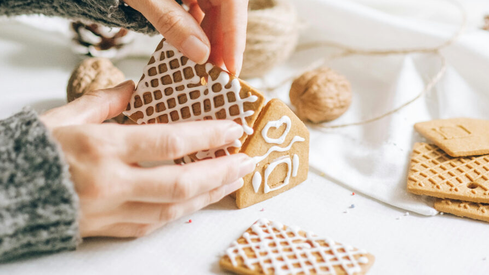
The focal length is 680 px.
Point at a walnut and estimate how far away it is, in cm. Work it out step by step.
Pixel: (94, 79)
Opposite edges: (68, 82), (124, 74)
Apparent size = √((124 − 68)² + (82 − 74)²) = 57 px
Physical size ≈ 3.5 cm
Distance from the camera = focal length × physical size ÷ apparent size = 680 × 3.5 ÷ 57 = 41.8 cm
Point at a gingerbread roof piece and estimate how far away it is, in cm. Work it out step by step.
Pixel: (291, 252)
Opposite edges: (228, 248), (373, 259)
Apparent size = √((373 − 228)² + (259 − 248)²) = 145 px
Physical size ≈ 6.9 cm
Distance from the camera = focal length × physical size ÷ apparent size = 680 × 6.9 ÷ 145 = 32.4 cm
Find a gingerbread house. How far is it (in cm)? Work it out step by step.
Pixel: (227, 102)
Opposite edges: (146, 67), (306, 172)
Apparent size = √((306 − 146)² + (172 − 67)²) = 191 px
Physical size ≈ 10.0 cm
Distance from the camera = focal length × physical size ÷ apparent size = 680 × 10.0 ÷ 191 = 35.6 cm
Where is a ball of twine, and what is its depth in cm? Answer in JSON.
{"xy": [268, 31], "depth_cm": 46.3}
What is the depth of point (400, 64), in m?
0.484
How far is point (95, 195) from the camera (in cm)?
29.8
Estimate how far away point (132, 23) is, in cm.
39.9
